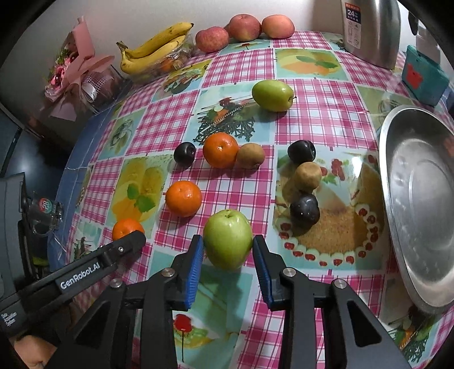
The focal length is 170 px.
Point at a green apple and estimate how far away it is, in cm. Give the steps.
Position in the image: (227, 232)
Endpoints: (227, 209), (227, 270)
Apparent size = 270 - 209 = 61 px
Real size ≈ 4.4 cm
Depth = focal length · real size / apparent size = 170 · 4.4 / 61 = 12.3 cm
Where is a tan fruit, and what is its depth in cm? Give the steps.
Position in the image: (251, 154)
Endpoints: (249, 169), (251, 142)
Apparent size = √((251 - 249)² + (169 - 142)²) = 27 px
Real size ≈ 2.5 cm
Depth = focal length · real size / apparent size = 170 · 2.5 / 27 = 15.7 cm
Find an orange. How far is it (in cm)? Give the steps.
Position in the image: (183, 196)
Endpoints: (183, 180), (183, 217)
Apparent size = 217 - 180 = 37 px
Real size ≈ 3.4 cm
Depth = focal length · real size / apparent size = 170 · 3.4 / 37 = 15.6 cm
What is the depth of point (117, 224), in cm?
16.0
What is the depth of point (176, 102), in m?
0.260
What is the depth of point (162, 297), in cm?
5.8
